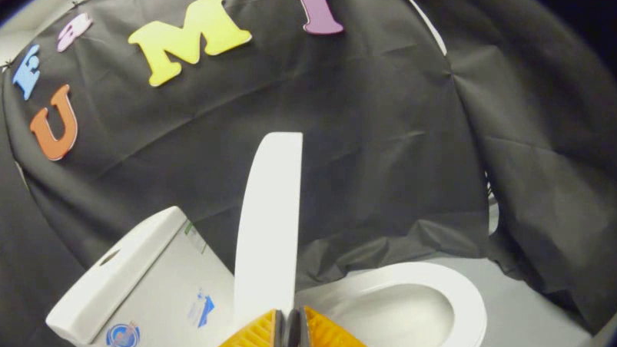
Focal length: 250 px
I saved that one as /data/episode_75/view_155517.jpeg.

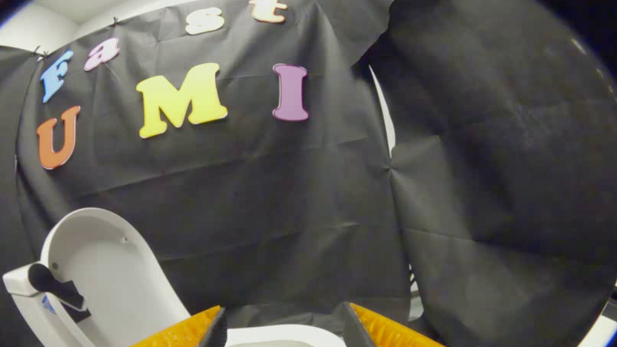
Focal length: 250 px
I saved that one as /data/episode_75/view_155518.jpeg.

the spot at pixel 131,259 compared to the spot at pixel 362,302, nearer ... The spot at pixel 131,259.
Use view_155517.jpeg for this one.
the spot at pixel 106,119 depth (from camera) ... 26.7in.
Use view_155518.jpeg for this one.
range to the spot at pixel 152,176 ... 35.2in.
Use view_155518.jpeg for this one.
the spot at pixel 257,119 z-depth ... 39.7in.
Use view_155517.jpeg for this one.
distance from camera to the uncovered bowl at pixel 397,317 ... 16.3in.
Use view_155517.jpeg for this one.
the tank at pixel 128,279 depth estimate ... 9.2in.
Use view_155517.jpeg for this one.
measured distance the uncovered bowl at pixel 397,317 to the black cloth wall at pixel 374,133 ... 29.6in.
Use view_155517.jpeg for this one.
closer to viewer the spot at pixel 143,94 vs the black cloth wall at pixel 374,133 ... The spot at pixel 143,94.
